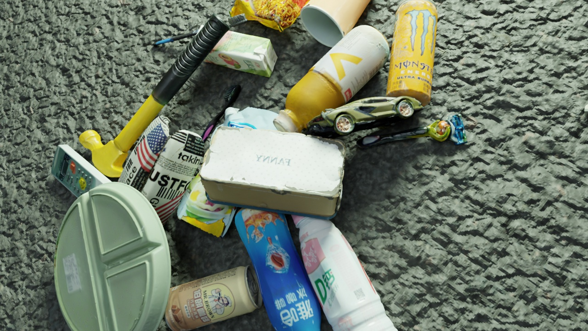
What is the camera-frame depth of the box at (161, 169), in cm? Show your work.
Opposite edges: (200, 135), (156, 211)
Physical size across the view ~ 12.5 cm
Size in the image = sqrt((200 - 156)**2 + (211 - 135)**2) = 88 px
Focal length ~ 420 px
Distance = focal length * physical size / size in the image = 420 * 12.5 / 88 = 59.7 cm
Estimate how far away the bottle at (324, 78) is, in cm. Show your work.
Opposite edges: (281, 131), (382, 34)
Physical size across the view ~ 19.3 cm
Size in the image = sqrt((382 - 281)**2 + (131 - 34)**2) = 140 px
Distance = focal length * physical size / size in the image = 420 * 19.3 / 140 = 57.9 cm
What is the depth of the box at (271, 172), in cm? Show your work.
Opposite edges: (202, 162), (342, 180)
Physical size across the view ~ 17.3 cm
Size in the image = sqrt((342 - 202)**2 + (180 - 162)**2) = 141 px
Distance = focal length * physical size / size in the image = 420 * 17.3 / 141 = 51.5 cm
